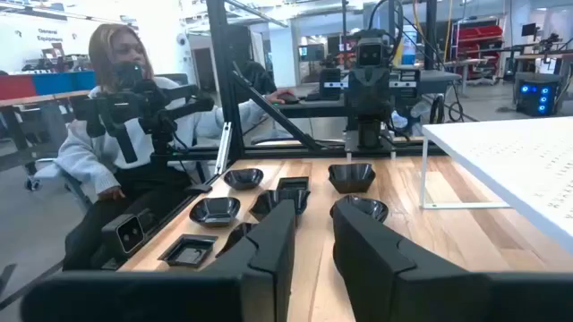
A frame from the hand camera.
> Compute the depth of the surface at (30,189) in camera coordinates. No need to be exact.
Close to 293 cm.
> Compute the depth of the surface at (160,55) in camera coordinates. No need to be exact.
It's roughly 402 cm from the lens.
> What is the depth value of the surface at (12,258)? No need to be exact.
The surface at (12,258) sits about 179 cm away.
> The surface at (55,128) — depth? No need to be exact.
The surface at (55,128) sits about 272 cm away.
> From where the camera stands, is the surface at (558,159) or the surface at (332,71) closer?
The surface at (558,159), it seems.
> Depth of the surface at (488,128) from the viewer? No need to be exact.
The depth is 40 cm.
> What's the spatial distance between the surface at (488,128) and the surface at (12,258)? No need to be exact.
About 252 cm, straight-line.
